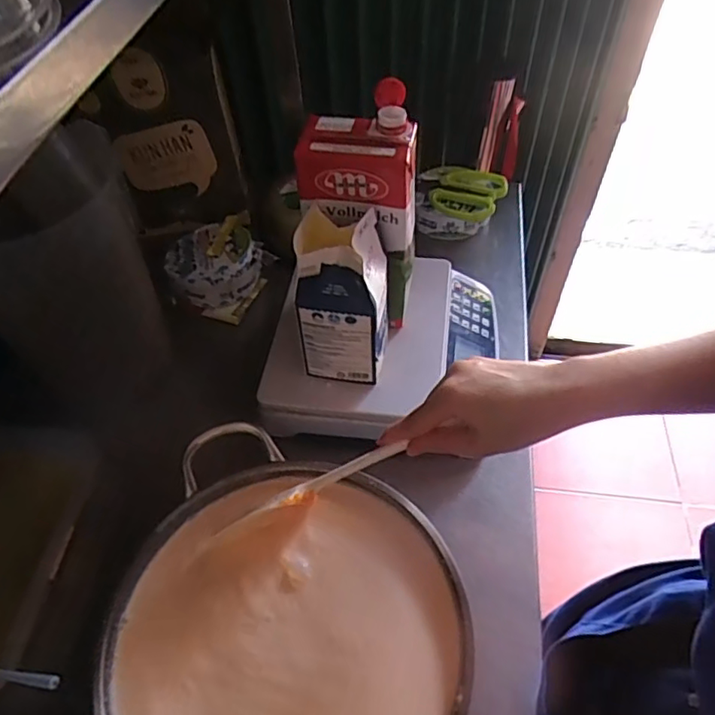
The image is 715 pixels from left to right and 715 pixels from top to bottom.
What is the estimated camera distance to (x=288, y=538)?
0.500 metres

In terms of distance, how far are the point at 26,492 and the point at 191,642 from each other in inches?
9.64

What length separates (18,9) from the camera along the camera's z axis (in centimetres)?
28.1

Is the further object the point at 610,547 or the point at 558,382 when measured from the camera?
the point at 610,547

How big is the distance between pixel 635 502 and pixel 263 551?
1247mm

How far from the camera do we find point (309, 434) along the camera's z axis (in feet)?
1.961

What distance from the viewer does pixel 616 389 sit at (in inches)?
15.55

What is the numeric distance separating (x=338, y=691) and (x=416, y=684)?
0.058 metres

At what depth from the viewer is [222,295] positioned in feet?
2.331

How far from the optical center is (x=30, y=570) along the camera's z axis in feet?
1.777

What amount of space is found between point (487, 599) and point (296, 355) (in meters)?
0.280

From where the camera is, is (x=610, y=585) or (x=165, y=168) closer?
(x=610, y=585)

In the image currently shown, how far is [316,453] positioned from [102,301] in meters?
0.262

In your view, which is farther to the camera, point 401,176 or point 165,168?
point 165,168

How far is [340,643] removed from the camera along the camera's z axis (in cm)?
45.4

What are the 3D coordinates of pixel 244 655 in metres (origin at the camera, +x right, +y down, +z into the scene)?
(-0.087, 0.230, 0.450)

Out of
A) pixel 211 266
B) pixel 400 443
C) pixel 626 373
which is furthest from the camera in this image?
pixel 211 266

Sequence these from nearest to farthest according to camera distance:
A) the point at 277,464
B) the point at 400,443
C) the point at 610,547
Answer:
the point at 400,443 < the point at 277,464 < the point at 610,547

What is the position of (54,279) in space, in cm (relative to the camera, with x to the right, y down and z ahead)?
(-28.5, -7.4, 54.2)

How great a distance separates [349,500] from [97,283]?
31.8 centimetres

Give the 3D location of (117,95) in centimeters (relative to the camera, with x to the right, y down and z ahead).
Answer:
(-27.5, -30.1, 66.1)

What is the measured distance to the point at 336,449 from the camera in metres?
0.601

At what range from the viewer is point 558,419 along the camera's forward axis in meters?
0.398
